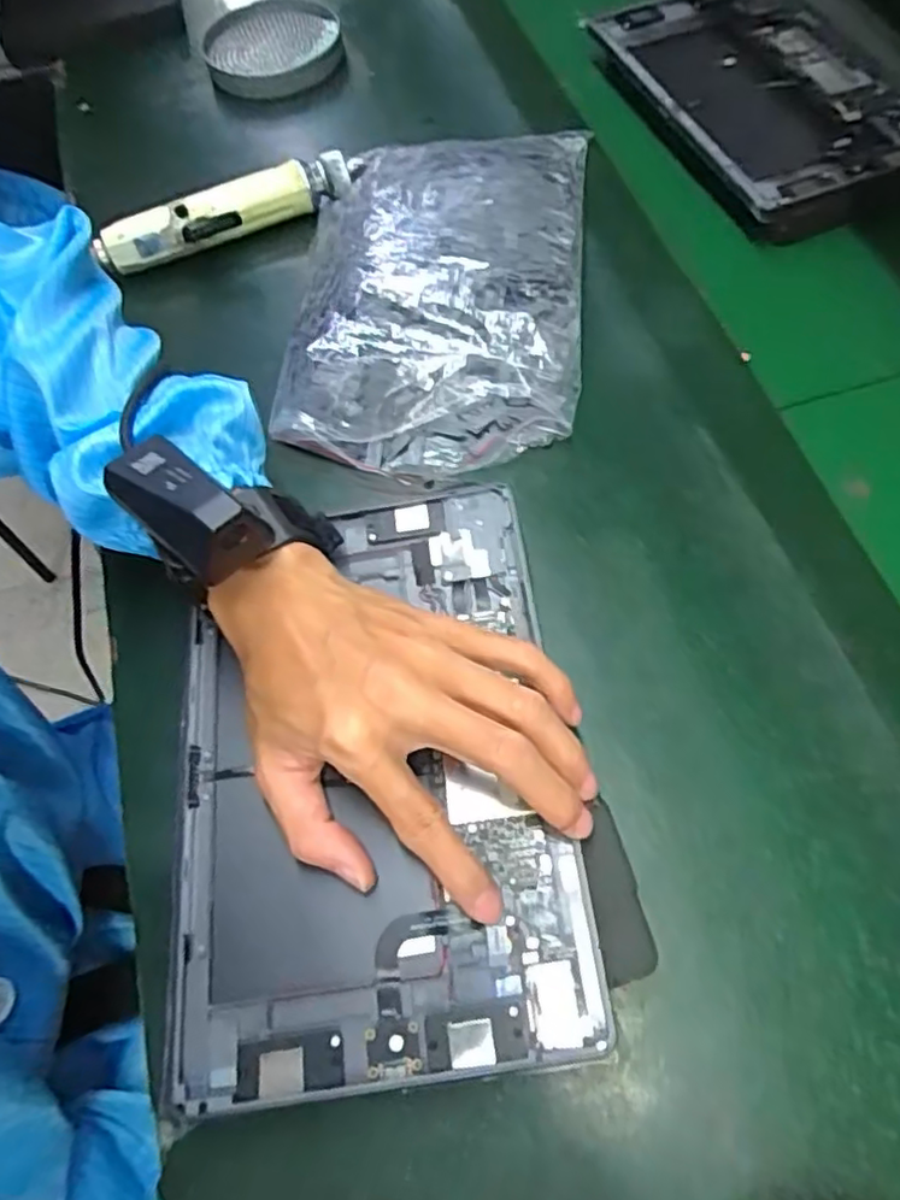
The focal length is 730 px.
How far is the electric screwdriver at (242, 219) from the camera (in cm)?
49.0
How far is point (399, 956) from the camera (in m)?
0.319
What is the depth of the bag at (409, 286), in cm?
46.3
